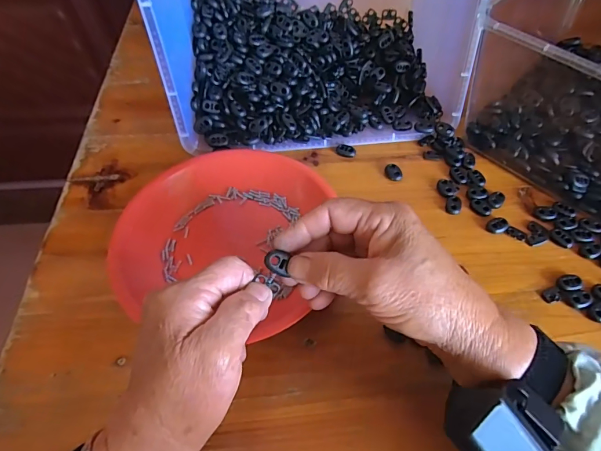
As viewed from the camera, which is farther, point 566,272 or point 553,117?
point 553,117

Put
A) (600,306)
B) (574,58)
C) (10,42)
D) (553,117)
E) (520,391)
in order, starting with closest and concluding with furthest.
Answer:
(520,391), (574,58), (600,306), (553,117), (10,42)

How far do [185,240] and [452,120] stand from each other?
0.308 metres

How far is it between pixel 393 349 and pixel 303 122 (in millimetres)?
252

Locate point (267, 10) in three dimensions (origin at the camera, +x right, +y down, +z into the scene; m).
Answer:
(-0.036, -0.241, 0.458)

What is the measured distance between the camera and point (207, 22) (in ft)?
1.463

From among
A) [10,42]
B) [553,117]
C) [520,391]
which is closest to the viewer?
[520,391]

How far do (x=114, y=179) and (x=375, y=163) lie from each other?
0.272m

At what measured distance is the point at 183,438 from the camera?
20.9cm

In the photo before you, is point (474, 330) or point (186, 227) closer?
point (474, 330)

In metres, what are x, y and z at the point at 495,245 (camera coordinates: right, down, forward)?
(0.184, 0.019, 0.366)

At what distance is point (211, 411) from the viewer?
0.207 meters

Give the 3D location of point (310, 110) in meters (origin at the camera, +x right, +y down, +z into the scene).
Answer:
(0.012, -0.126, 0.445)

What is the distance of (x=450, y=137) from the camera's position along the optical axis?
0.437 meters

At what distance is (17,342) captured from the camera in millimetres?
339

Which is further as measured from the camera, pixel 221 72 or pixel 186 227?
pixel 221 72

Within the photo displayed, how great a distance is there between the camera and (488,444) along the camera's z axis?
0.183 meters

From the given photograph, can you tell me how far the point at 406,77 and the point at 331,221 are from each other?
30.8cm

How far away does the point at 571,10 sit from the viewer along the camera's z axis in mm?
490

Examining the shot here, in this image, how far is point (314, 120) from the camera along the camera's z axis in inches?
17.41

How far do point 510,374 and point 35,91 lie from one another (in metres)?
1.425

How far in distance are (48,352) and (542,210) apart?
0.450 metres

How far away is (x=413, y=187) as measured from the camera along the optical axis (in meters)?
0.411
